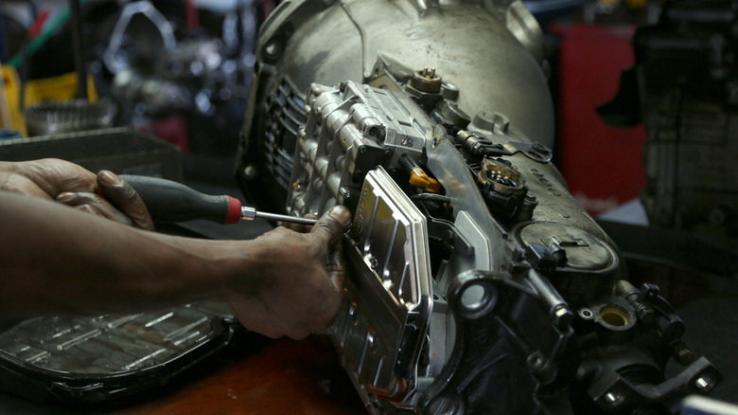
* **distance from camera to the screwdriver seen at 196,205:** 0.93 metres
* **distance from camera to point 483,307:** 0.80 metres
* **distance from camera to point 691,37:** 1.41 metres
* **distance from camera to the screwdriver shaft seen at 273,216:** 0.94 metres
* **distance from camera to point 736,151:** 1.41 metres
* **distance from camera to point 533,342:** 0.79 metres
